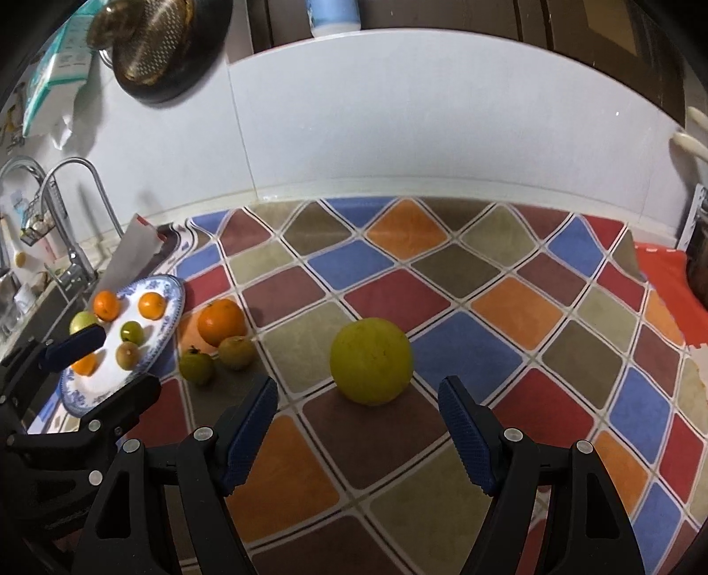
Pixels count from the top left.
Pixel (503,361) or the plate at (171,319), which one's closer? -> pixel (503,361)
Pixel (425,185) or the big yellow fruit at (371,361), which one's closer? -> the big yellow fruit at (371,361)
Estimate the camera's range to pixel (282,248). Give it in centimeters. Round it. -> 32 centimeters
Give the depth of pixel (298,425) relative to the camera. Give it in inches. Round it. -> 6 inches
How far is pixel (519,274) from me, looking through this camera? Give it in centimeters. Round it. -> 24 centimeters
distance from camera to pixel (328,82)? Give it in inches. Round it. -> 9 inches
